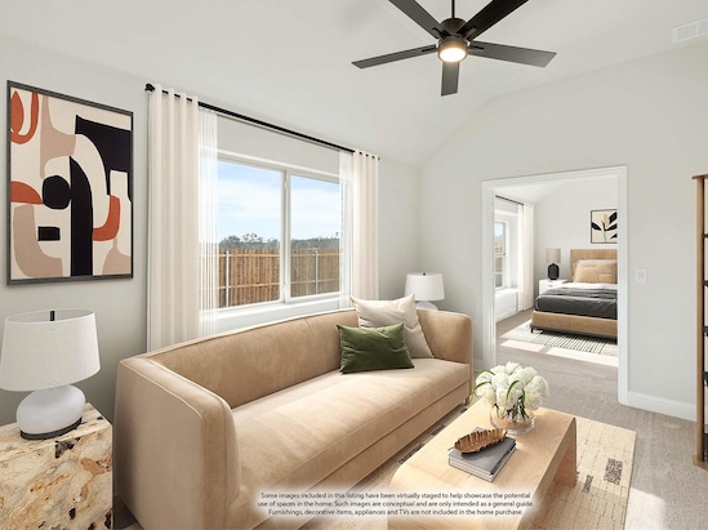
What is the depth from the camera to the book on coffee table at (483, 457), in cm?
159.6
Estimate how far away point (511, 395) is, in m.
1.87
